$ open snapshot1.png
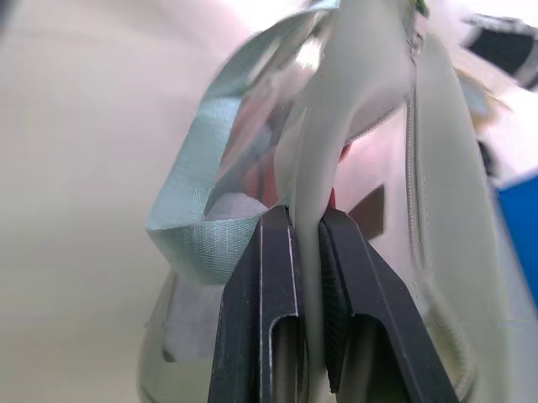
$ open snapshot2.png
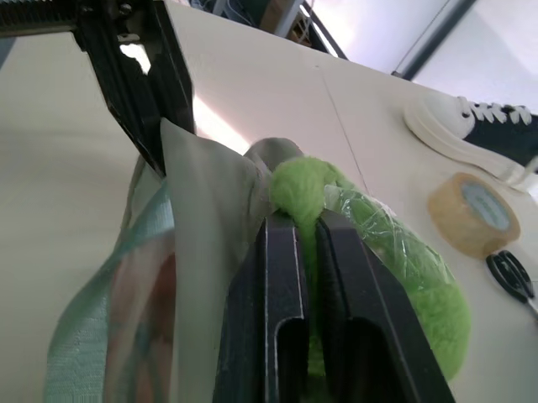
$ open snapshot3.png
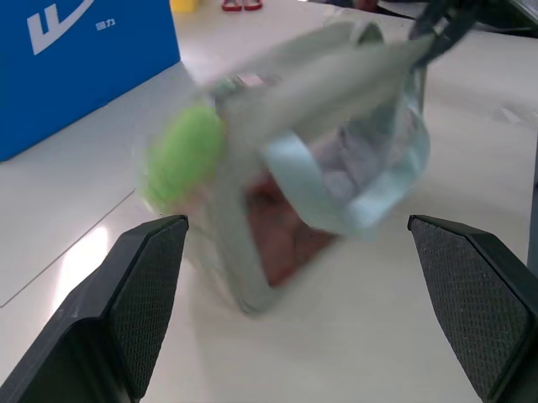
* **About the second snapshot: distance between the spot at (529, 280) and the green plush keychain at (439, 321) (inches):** 18.1
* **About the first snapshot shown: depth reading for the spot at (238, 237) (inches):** 3.9
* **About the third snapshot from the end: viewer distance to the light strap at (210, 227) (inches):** 4.0
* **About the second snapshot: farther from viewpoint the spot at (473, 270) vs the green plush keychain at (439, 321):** spot at (473, 270)
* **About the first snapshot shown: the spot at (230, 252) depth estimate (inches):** 4.0
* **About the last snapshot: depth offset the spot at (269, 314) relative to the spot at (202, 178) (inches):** 3.3
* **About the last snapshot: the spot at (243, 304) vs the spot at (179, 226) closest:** spot at (179, 226)
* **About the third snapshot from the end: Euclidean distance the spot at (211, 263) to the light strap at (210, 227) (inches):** 0.5
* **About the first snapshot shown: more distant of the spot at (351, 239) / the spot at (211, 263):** spot at (211, 263)
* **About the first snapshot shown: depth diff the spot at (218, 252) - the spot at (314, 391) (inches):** 1.4
